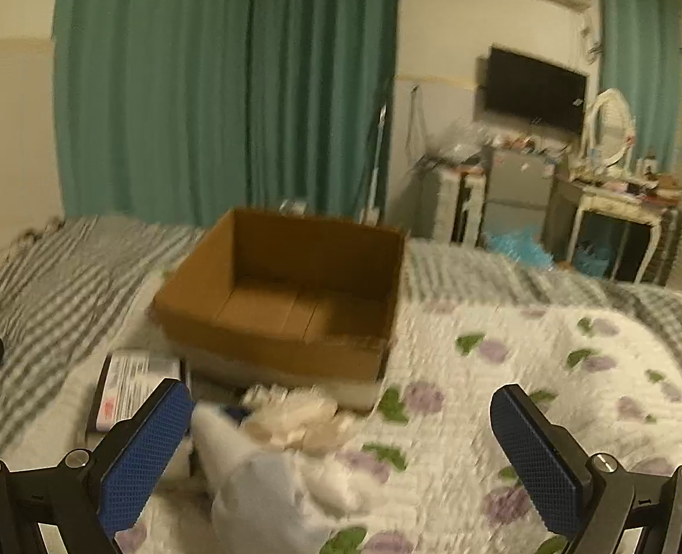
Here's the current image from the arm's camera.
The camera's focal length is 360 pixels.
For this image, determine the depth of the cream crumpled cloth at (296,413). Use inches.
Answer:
10.6 inches
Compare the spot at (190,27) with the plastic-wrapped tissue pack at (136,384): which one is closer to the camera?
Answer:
the plastic-wrapped tissue pack at (136,384)
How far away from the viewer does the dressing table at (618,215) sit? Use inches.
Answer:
65.7 inches
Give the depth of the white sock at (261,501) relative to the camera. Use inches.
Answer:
6.6 inches
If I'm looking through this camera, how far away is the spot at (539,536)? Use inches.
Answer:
7.7 inches
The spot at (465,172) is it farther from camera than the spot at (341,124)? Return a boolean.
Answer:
false
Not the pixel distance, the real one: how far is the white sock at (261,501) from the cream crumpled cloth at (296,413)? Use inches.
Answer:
4.0 inches
